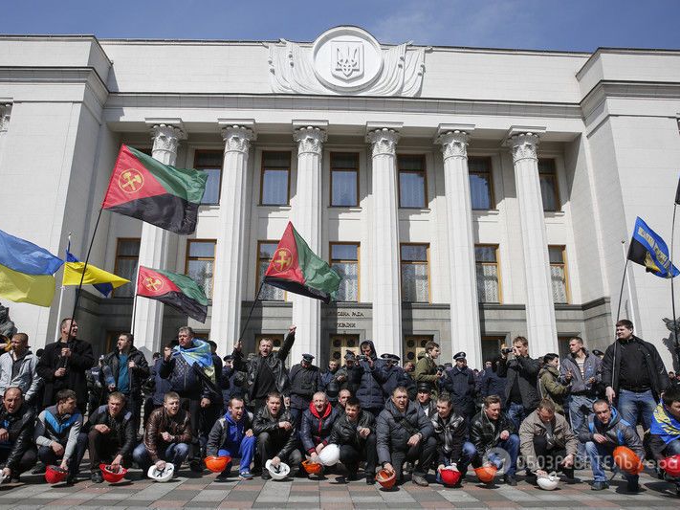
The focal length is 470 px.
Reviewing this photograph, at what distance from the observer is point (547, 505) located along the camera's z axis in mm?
5532

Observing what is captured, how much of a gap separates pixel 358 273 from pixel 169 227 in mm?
11249

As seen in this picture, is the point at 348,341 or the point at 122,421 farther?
the point at 348,341

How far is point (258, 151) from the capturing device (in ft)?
66.3

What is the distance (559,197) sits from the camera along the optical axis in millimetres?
20399

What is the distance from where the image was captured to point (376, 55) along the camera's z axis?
19712 millimetres

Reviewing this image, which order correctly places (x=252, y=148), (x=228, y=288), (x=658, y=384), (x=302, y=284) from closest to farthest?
(x=658, y=384) → (x=302, y=284) → (x=228, y=288) → (x=252, y=148)

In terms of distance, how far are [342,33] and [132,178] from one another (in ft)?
48.2

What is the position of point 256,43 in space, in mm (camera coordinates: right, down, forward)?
(-3516, -8917, 19811)

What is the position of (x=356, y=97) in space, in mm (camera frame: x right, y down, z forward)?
(647, -6360, 19020)

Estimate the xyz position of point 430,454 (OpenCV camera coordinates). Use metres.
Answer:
(1.30, 2.86, 6.79)

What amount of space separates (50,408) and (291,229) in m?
5.35

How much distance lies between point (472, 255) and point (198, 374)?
41.4 feet

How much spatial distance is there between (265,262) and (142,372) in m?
11.2

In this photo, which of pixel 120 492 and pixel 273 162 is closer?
pixel 120 492

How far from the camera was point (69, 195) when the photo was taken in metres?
16.2

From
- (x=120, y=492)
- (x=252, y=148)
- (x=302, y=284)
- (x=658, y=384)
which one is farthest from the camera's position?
(x=252, y=148)

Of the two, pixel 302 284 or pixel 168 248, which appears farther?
pixel 168 248

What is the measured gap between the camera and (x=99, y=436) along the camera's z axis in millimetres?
6532

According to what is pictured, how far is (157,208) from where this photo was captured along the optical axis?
8.34m

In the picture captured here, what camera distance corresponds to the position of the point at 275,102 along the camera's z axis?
62.1 feet

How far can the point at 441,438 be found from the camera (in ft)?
22.8

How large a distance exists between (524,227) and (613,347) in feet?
36.7
